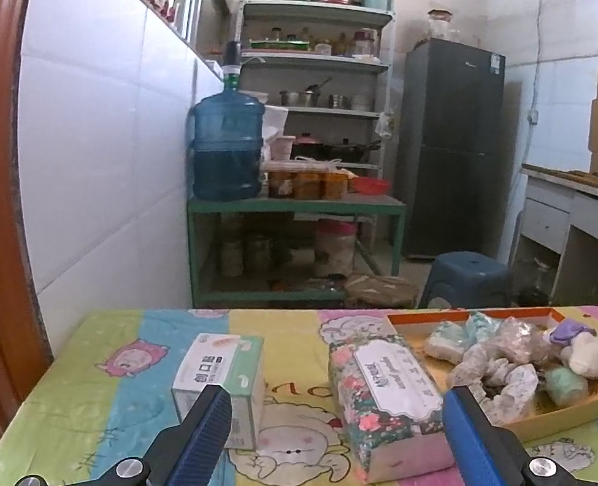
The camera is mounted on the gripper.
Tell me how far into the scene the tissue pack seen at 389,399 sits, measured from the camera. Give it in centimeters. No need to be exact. 28 cm
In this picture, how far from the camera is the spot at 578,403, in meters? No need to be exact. 0.30 m
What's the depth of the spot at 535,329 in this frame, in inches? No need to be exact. 14 in
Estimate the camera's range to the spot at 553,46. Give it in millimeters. 1787 mm
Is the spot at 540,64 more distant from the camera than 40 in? Yes
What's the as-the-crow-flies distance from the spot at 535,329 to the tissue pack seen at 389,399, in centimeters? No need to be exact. 21 cm
